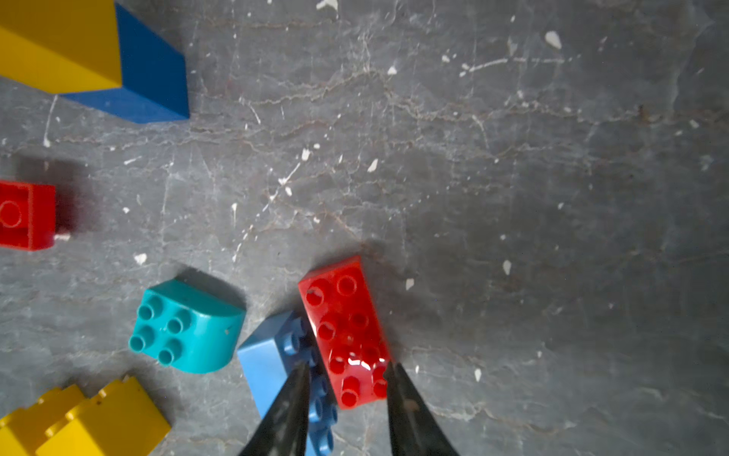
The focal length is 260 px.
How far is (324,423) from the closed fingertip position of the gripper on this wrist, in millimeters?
56

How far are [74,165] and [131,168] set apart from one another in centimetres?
3.6

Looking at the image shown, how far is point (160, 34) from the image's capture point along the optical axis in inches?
5.42

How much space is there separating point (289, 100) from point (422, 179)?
0.08m

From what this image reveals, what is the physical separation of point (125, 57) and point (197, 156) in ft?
0.15

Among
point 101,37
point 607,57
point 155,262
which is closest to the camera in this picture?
point 101,37

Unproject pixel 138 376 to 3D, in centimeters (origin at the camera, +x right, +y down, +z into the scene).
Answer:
(-12.9, 8.4, 15.5)

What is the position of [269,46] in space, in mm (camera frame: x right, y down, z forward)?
(-43, -89, 133)

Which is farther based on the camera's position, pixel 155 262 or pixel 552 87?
pixel 155 262

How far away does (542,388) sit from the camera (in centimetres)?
13.6

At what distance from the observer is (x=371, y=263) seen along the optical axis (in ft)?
0.45

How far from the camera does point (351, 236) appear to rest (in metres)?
0.14

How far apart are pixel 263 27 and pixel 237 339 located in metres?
0.16

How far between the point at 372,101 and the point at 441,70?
1.44 inches

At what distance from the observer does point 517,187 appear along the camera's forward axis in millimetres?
129

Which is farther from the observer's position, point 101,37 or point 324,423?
point 324,423

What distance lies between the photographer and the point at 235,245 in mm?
144

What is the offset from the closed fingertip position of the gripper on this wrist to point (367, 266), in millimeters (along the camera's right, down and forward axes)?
(8, -32, 43)

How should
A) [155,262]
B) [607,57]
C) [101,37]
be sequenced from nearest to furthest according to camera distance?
[101,37] → [607,57] → [155,262]

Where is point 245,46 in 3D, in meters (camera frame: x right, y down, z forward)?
(-0.056, -0.089, 0.134)

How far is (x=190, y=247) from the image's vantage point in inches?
5.75

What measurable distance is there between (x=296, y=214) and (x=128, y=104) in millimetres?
90

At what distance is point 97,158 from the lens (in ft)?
0.48

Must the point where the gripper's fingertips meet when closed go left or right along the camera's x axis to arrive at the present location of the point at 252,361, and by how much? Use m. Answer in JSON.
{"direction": "left", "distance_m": 0.046}

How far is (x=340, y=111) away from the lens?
133 mm

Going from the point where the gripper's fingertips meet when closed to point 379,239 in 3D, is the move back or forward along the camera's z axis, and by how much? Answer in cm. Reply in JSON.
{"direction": "forward", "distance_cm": 4.1}

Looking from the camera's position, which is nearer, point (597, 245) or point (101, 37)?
point (101, 37)
